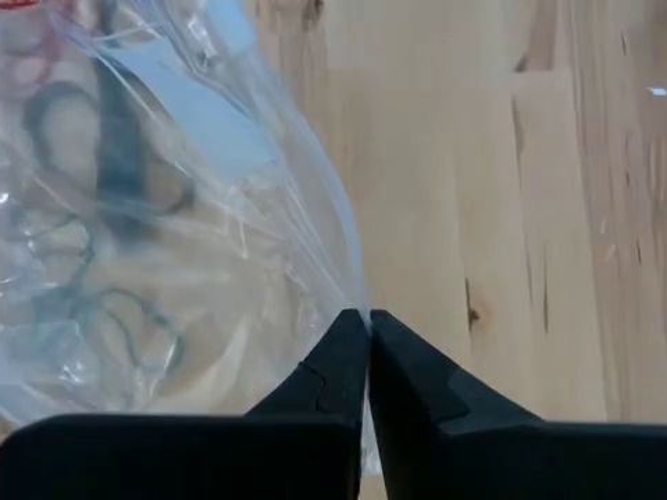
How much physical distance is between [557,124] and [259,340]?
0.26 meters

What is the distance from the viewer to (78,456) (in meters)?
0.03

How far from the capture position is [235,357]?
32.1cm

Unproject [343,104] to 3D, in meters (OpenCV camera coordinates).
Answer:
(0.007, -0.108, 0.335)

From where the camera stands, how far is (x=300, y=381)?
0.224 ft

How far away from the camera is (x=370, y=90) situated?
13.19 inches

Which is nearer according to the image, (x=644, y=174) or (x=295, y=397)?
(x=295, y=397)

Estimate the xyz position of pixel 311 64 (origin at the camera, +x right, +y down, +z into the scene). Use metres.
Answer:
(-0.017, -0.140, 0.340)

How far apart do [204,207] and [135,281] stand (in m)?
0.07

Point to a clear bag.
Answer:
(113, 209)

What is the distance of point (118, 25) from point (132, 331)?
0.785 feet

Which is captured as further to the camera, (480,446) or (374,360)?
(374,360)

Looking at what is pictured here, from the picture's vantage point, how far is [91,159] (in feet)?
1.12

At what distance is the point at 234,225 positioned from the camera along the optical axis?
331 millimetres

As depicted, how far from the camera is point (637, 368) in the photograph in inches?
12.00

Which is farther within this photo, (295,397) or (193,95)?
(193,95)

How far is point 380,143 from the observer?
1.085 ft

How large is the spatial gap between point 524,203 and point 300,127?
6.70 inches
